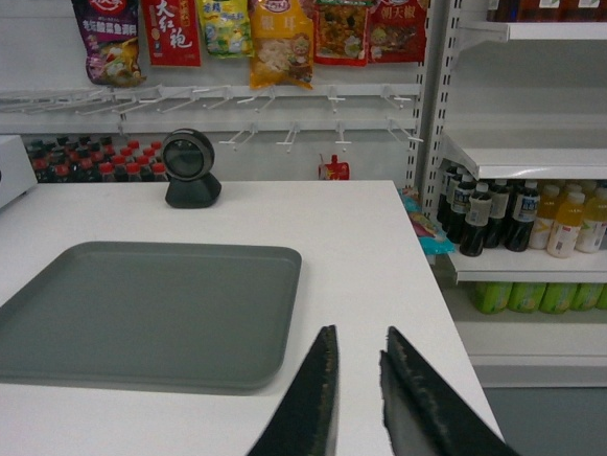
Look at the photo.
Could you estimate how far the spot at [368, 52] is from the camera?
115.6 cm
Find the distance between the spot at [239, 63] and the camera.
119.9 cm
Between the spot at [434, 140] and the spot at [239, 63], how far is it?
62.2 cm
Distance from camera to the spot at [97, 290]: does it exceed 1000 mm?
no
